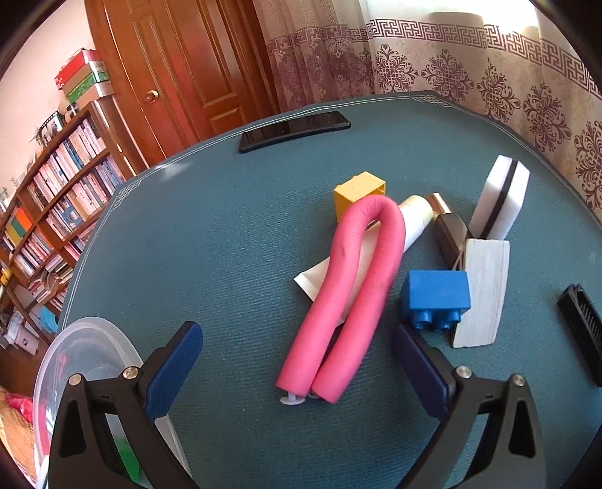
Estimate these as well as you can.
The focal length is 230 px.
Query: Now determine: the bent pink foam tube at (348, 297) or the blue toy brick at (436, 297), which is farther from the camera?
Result: the bent pink foam tube
Query: Determine whether the surface at (394, 172) is located at a distance greater than 30 cm from the camera.
Result: no
Query: How far is the teal tabletop at (210, 233) from where the picture was taken? Round it.
Result: 20 cm
Query: Find the depth of the surface at (135, 111). Round it.
Result: 78 cm
Query: Give the depth of the surface at (210, 162) relative to the camera. Round it.
Result: 31 cm
Query: Say the depth of the surface at (449, 140). Round it.
Result: 22 cm
Query: Which sits in front relative to the camera, the surface at (377, 368) or the surface at (107, 303)?
Result: the surface at (377, 368)
